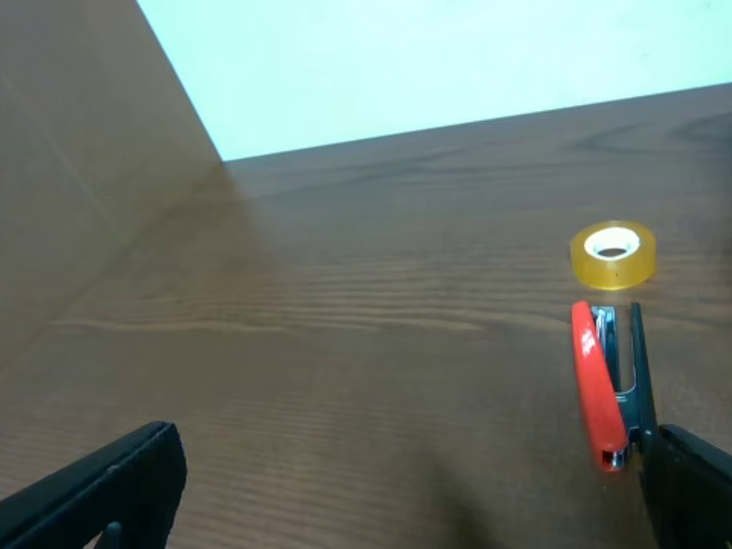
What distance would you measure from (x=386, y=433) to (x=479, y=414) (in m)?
0.056

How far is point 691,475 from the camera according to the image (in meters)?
0.074

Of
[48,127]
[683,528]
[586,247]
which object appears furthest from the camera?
[48,127]

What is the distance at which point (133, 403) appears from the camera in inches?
15.39

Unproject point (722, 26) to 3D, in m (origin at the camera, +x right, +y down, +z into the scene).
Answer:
(0.352, -0.246, 0.457)

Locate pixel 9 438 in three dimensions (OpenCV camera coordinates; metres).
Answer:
(-0.276, 0.128, 0.407)

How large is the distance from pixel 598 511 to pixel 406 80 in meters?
0.519

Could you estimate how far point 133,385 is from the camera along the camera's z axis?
1.340 feet

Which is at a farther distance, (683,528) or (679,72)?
(679,72)

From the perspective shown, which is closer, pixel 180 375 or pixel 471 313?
pixel 471 313

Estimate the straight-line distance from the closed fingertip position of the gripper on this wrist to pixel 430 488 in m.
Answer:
0.179

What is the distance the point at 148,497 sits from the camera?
0.290ft

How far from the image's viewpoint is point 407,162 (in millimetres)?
570

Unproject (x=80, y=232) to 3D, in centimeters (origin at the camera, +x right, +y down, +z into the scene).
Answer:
(-31.4, -4.6, 57.2)

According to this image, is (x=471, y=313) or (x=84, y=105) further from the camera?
(x=84, y=105)

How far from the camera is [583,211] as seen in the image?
1.292ft

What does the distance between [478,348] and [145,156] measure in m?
0.526

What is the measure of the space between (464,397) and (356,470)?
75 millimetres

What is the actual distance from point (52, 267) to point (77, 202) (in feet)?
0.255

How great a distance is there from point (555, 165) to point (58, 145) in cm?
51.9

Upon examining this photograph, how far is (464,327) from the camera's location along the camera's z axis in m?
0.336

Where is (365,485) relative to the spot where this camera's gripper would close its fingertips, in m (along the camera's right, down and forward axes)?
(-0.007, 0.081, 0.174)

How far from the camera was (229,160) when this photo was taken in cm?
77.1

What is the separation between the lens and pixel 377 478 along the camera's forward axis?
0.270 meters

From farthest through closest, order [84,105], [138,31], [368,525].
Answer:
[138,31]
[84,105]
[368,525]

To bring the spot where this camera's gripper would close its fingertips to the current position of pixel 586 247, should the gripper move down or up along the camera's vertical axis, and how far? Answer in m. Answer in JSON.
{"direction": "up", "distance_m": 0.052}

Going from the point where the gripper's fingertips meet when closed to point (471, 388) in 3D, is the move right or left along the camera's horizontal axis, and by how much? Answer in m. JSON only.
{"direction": "right", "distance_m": 0.057}
